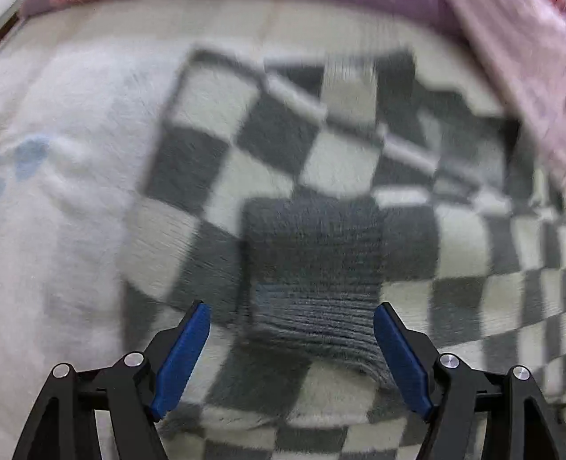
> Tell me how far into the scene point (256, 267) sits, measured from the camera. Roughly is fine.
Approx. 16 cm.
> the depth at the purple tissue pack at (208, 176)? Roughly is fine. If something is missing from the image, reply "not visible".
not visible
> Point to the checkered grey-and-white sweater. If something is missing from the image, reply "not visible".
(336, 161)
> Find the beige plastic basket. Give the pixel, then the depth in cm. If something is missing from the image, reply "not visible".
not visible
